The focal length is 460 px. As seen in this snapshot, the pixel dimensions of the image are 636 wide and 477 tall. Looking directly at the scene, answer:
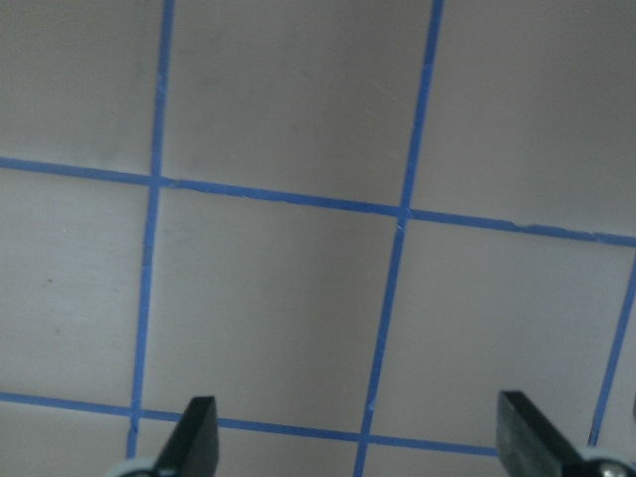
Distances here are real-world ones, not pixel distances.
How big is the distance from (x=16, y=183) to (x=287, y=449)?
0.377 m

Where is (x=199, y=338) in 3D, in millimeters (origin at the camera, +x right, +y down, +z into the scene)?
(-121, 100, 464)

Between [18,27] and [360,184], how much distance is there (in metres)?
0.341

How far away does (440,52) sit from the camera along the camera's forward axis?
1.375ft

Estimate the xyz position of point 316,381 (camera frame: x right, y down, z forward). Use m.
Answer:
(-0.004, 0.146, 0.473)

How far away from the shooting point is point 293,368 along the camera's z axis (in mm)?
470

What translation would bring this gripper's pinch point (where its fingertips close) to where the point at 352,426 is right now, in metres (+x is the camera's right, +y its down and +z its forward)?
(0.022, 0.139, 0.322)

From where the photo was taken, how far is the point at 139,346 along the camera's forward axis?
465 millimetres

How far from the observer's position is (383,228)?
446mm

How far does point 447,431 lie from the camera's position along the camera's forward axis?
0.483m

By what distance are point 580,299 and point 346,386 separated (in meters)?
0.250

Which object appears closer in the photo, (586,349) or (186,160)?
(186,160)

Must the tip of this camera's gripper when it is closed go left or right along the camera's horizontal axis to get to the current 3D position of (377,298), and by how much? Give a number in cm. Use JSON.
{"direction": "right", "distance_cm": 4.5}

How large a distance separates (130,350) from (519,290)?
393 millimetres

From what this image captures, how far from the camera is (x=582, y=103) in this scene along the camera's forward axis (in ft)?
1.404

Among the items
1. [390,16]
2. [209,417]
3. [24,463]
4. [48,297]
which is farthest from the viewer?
[24,463]

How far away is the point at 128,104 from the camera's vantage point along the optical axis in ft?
1.395

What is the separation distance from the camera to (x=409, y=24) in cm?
41.5

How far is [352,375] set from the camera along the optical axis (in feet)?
1.549

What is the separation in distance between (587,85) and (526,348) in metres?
0.259

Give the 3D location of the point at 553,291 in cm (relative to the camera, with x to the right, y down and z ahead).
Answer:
(23.1, 5.3, 45.8)

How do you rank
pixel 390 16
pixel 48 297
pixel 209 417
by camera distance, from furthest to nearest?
pixel 48 297 > pixel 390 16 > pixel 209 417

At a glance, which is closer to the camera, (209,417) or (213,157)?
(209,417)

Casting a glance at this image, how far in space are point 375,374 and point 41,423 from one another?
351 mm

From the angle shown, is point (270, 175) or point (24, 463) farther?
point (24, 463)

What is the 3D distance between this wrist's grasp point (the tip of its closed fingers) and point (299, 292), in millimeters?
299

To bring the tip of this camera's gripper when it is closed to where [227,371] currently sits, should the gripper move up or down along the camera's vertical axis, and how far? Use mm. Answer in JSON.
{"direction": "down", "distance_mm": 77}
